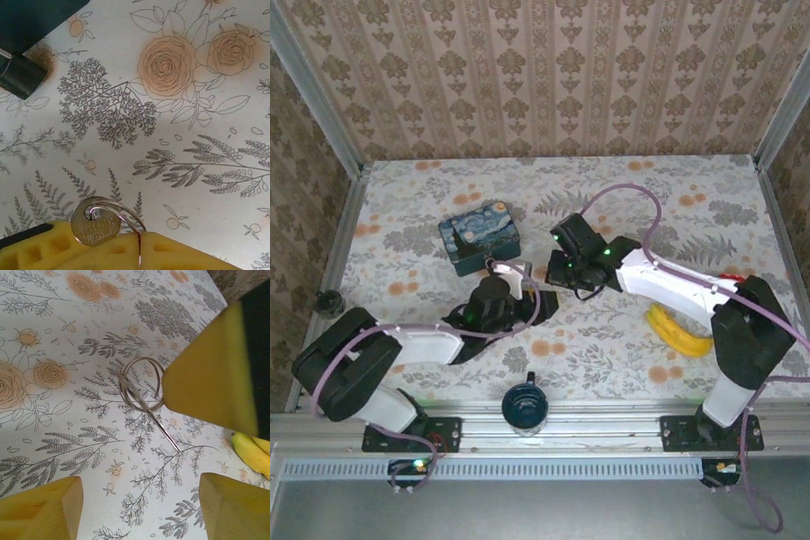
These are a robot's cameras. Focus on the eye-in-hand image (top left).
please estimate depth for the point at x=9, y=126 Estimated at 10.5 in.
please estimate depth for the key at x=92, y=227 Estimated at 4.0 in.
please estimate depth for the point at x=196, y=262 Estimated at 2.8 in.
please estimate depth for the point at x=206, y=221 Estimated at 7.7 in.
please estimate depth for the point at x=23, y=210 Estimated at 10.6 in.
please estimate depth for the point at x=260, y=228 Estimated at 7.1 in.
